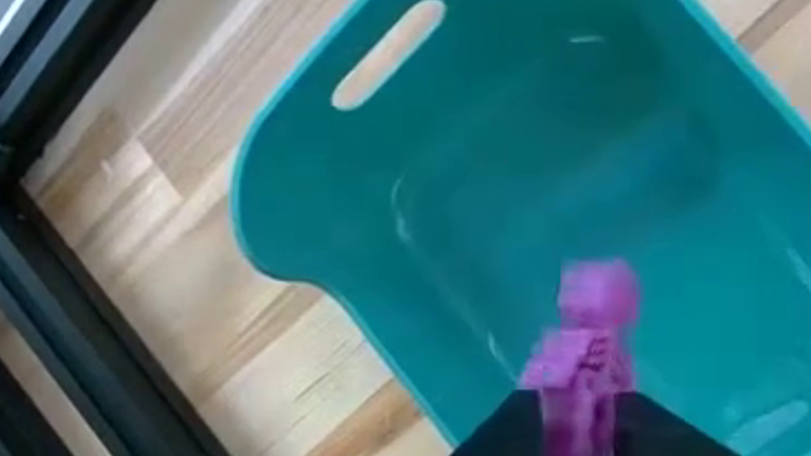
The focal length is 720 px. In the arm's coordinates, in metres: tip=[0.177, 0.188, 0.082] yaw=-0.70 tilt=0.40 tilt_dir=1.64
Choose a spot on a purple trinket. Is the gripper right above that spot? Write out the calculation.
Purple trinket: at (579, 364)
Going straight down, the gripper lands at: (579, 423)
Error right in the picture ≈ 0.000 m
Error up in the picture ≈ 0.009 m
Picture right, in the arm's axes = (cos(yaw), sin(yaw)) = (cos(-0.70), sin(-0.70)) = (0.765, -0.644)
Picture up, in the arm's axes = (-sin(yaw), cos(yaw)) = (0.644, 0.765)
Move = error right × picture right + error up × picture up = 0.000 × (0.765, -0.644) + 0.009 × (0.644, 0.765) = (0.006, 0.007) m
Target = tip + move = (0.177, 0.188) + (0.006, 0.007) = (0.183, 0.195) m
Length of the move = √(0.006² + 0.007²) = 0.009 m
Lined up (within 0.02 m)? 0.009 < 0.02, so yes
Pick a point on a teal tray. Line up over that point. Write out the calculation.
Teal tray: at (462, 138)
Going straight down, the gripper lands at: (579, 423)
Error right in the picture ≈ -0.050 m
Error up in the picture ≈ 0.057 m
Picture right, in the arm's axes = (cos(yaw), sin(yaw)) = (cos(-0.70), sin(-0.70)) = (0.765, -0.644)
Picture up, in the arm's axes = (-sin(yaw), cos(yaw)) = (0.644, 0.765)
Move = error right × picture right + error up × picture up = -0.050 × (0.765, -0.644) + 0.057 × (0.644, 0.765) = (-0.002, 0.076) m
Target = tip + move = (0.177, 0.188) + (-0.002, 0.076) = (0.175, 0.264) m
Length of the move = √((-0.002)² + 0.076²) = 0.076 m
Lined up before the move (within 0.02 m)? 0.076 ≥ 0.02, so no
